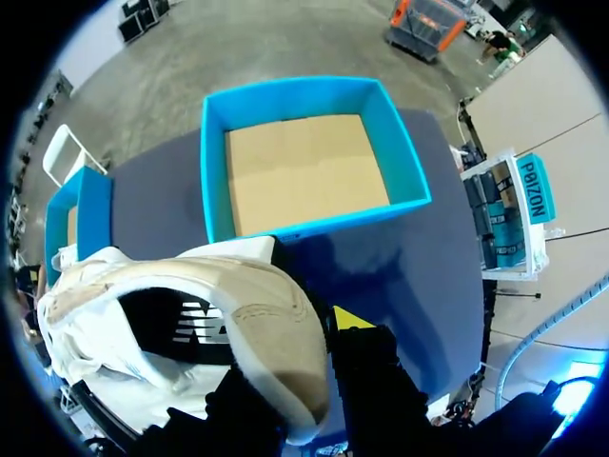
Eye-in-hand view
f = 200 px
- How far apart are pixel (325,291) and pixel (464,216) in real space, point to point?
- The distance is about 47.8 cm.
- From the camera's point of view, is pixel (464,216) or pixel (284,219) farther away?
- I'd go with pixel (464,216).
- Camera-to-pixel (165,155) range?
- I'd say 38.8 cm.
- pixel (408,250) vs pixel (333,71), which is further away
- The farther one is pixel (333,71).
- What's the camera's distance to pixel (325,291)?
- Maybe 41.0 cm.
